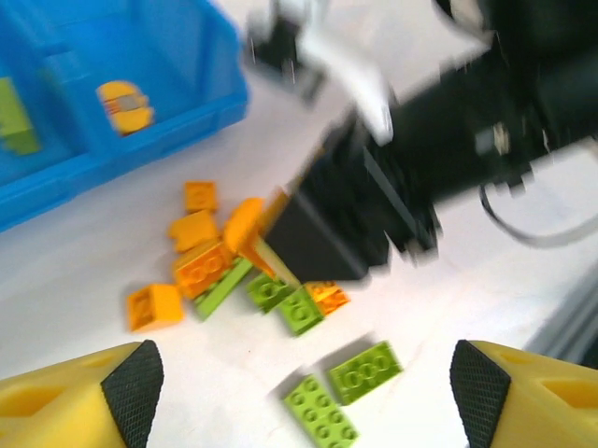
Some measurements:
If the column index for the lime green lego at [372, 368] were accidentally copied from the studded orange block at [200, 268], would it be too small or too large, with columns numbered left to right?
Too small.
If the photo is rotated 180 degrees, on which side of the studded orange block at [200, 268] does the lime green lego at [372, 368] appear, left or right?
Left.
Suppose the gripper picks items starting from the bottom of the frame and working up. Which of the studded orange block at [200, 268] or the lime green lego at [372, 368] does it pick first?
The lime green lego.
